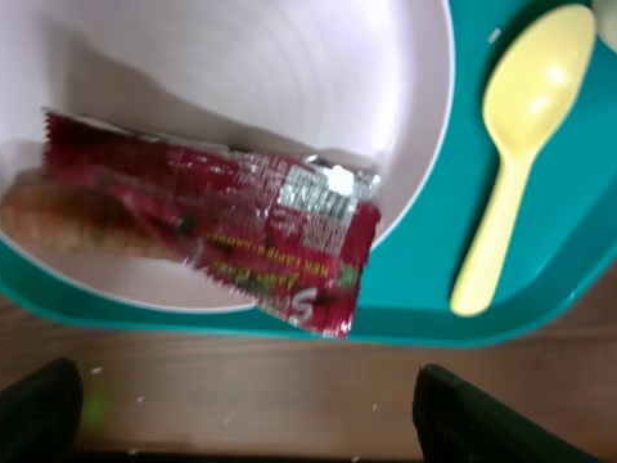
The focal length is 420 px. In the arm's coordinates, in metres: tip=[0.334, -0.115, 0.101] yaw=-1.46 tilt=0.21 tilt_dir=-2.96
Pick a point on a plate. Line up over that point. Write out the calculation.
Plate: pixel (309, 76)
Where the gripper would land: (244, 185)
Error right in the image ≈ 0.023 m
Error up in the image ≈ 0.038 m
Image right, in the arm's axes = (cos(yaw), sin(yaw)) = (cos(-1.46), sin(-1.46)) = (0.111, -0.994)
Image up, in the arm's axes = (-sin(yaw), cos(yaw)) = (0.994, 0.111)
Move = error right × image right + error up × image up = 0.023 × (0.111, -0.994) + 0.038 × (0.994, 0.111) = (0.040, -0.019) m
Target = tip + move = (0.334, -0.115) + (0.040, -0.019) = (0.374, -0.134) m
Length of the move = √(0.040² + (-0.019)²) = 0.044 m
Already lined up (within 0.02 m)? 0.044 ≥ 0.02, so no
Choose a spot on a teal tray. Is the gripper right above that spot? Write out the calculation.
Teal tray: pixel (591, 194)
Where the gripper would land: (244, 185)
Error right in the image ≈ 0.159 m
Error up in the image ≈ -0.016 m
Image right, in the arm's axes = (cos(yaw), sin(yaw)) = (cos(-1.46), sin(-1.46)) = (0.111, -0.994)
Image up, in the arm's axes = (-sin(yaw), cos(yaw)) = (0.994, 0.111)
Move = error right × image right + error up × image up = 0.159 × (0.111, -0.994) + (-0.016) × (0.994, 0.111) = (0.002, -0.160) m
Target = tip + move = (0.334, -0.115) + (0.002, -0.160) = (0.336, -0.275) m
Length of the move = √(0.002² + (-0.160)²) = 0.160 m
Lined up (within 0.02 m)? 0.160 ≥ 0.02, so no
